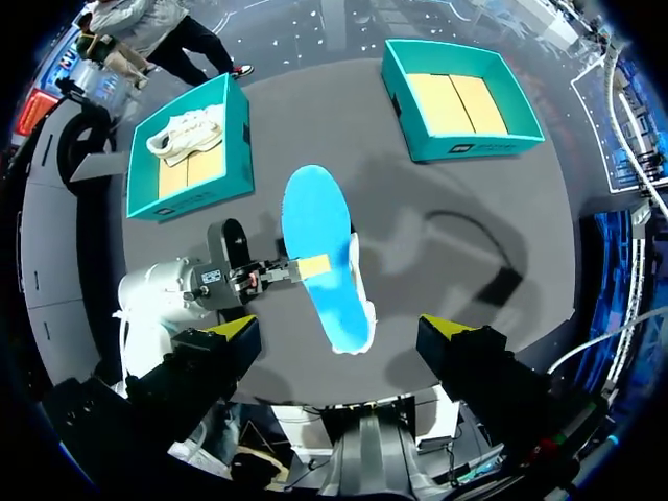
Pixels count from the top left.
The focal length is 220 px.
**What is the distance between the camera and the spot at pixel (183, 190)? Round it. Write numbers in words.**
Thirty-eight centimetres.

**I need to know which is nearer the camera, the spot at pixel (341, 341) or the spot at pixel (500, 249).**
The spot at pixel (341, 341).

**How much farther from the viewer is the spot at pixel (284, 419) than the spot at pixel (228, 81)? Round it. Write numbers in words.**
Thirty-four centimetres.

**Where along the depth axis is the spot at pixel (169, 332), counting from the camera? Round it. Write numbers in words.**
Twenty-four centimetres.

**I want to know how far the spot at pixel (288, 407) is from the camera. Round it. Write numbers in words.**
Seventy-two centimetres.

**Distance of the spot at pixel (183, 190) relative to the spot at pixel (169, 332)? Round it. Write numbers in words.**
Thirty centimetres.

